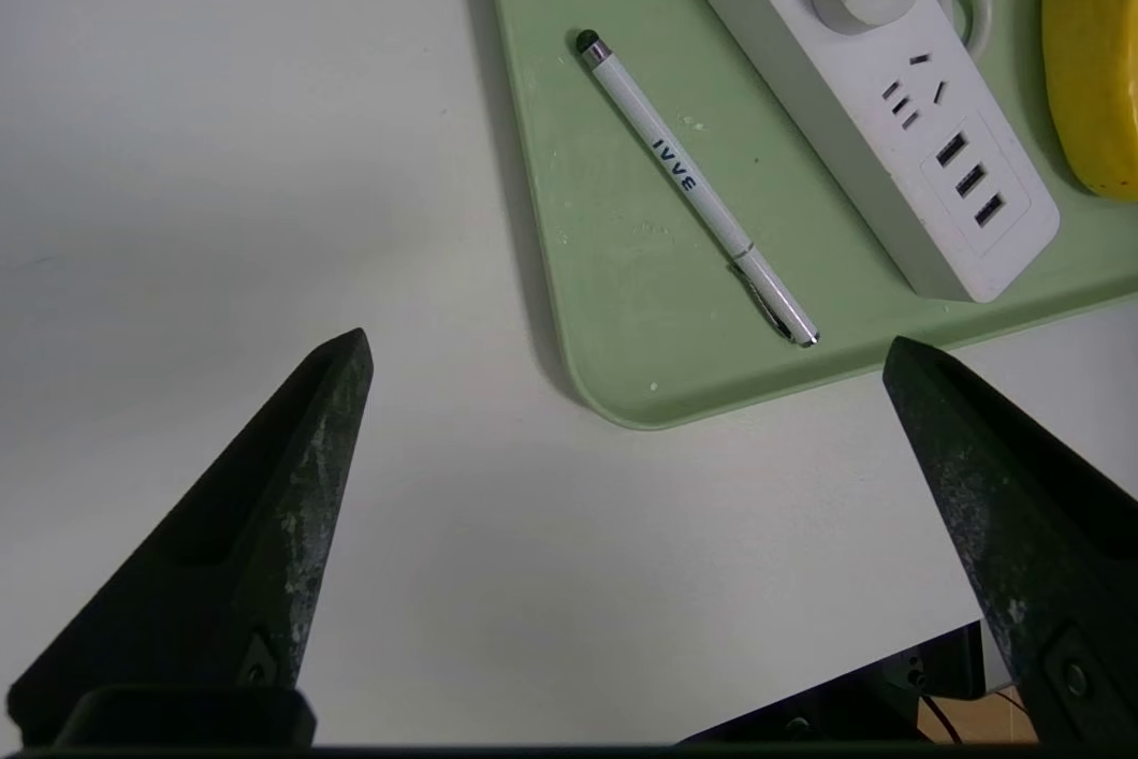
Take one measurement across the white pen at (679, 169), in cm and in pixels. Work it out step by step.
Actual span ≈ 14.0 cm
Endpoints: (580, 34), (809, 345)
Span in the image = √((809 - 580)² + (345 - 34)²) = 386 px
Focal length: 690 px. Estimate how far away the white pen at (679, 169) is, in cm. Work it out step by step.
Depth = focal length · actual span / span in the image = 690 · 14.0 / 386 = 25.0 cm
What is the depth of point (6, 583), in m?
0.208
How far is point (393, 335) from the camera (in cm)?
23.0
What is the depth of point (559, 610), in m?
0.264
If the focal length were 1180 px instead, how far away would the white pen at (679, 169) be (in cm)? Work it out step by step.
Depth = focal length · actual span / span in the image = 1180 · 14.0 / 386 = 42.8 cm
